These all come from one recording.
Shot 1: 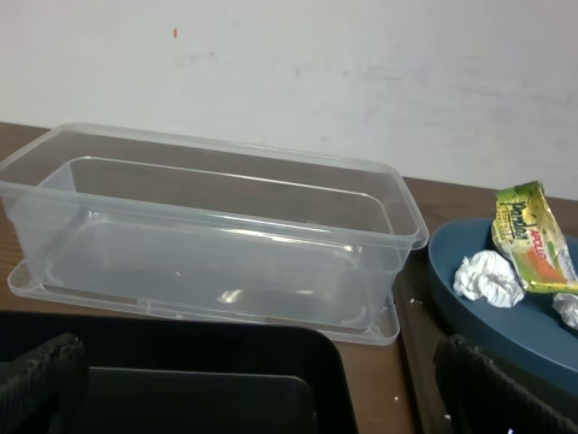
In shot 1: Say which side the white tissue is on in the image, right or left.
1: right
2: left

1: right

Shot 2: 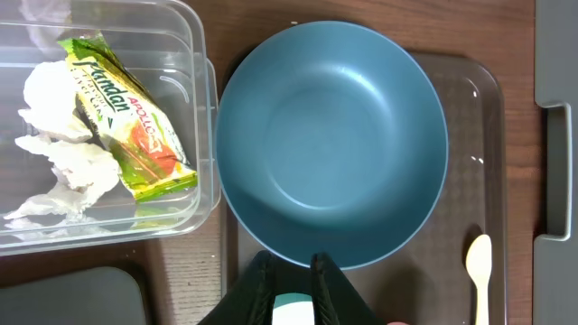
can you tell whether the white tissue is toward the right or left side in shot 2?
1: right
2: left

2: left

